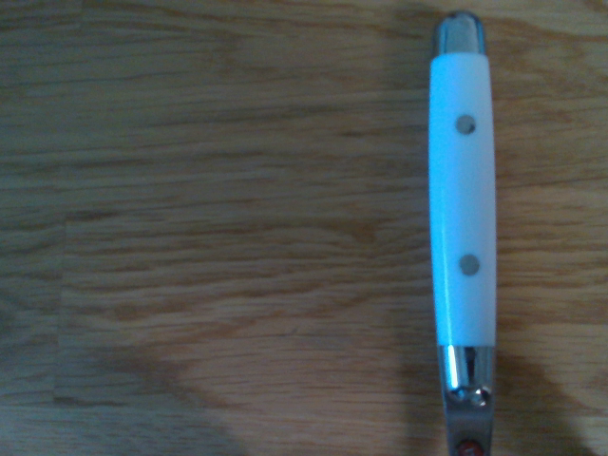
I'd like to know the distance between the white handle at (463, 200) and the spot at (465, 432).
The estimated distance from the spot at (465, 432) to the white handle at (463, 200) is 2.1 inches.

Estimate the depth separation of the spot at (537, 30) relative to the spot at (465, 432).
Depth-wise, the spot at (537, 30) exceeds the spot at (465, 432) by 1.0 inches.

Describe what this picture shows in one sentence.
A utensil with a white, riveted handle and shiny metal ends lies on a wooden surface, with its lower part cut off by the bottom of the frame.

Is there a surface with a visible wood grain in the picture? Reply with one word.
Yes

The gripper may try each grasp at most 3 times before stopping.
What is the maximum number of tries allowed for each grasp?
Each grasp may be tried at most 3 times.

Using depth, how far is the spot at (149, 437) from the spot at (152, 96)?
A string stretched from the spot at (149, 437) to the spot at (152, 96) would measure 3.5 inches.

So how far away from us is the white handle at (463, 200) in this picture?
From the viewpoint of this photo, the white handle at (463, 200) is 5.4 inches away.

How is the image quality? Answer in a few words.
Dim, soft and slightly blurry.

